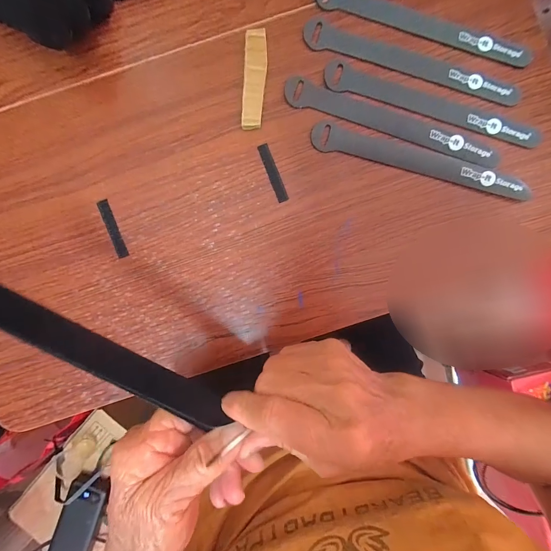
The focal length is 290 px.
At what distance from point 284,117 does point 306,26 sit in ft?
0.273

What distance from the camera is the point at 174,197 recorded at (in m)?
0.266

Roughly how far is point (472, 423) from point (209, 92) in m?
0.340

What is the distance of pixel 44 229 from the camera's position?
0.266m

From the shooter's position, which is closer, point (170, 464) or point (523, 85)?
point (170, 464)

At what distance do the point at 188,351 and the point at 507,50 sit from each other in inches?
15.45

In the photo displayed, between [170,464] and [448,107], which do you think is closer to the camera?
[170,464]

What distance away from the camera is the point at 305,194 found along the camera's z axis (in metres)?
0.263

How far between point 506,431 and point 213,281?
0.257 m

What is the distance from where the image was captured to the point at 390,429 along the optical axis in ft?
0.550

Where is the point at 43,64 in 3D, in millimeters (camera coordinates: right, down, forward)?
(-212, -192, 267)

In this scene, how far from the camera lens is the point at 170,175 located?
265mm

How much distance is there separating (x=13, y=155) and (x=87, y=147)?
6.8 centimetres

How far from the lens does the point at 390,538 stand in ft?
0.638

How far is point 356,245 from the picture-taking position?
262 millimetres

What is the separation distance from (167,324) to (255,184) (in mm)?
151

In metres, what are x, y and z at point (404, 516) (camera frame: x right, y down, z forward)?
(0.093, 0.173, 0.204)

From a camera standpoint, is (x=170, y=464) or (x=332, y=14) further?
(x=332, y=14)

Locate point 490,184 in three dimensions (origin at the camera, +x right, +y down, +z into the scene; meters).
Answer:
(0.189, -0.080, 0.253)

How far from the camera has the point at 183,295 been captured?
0.263 meters

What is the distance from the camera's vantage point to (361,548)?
0.638 ft
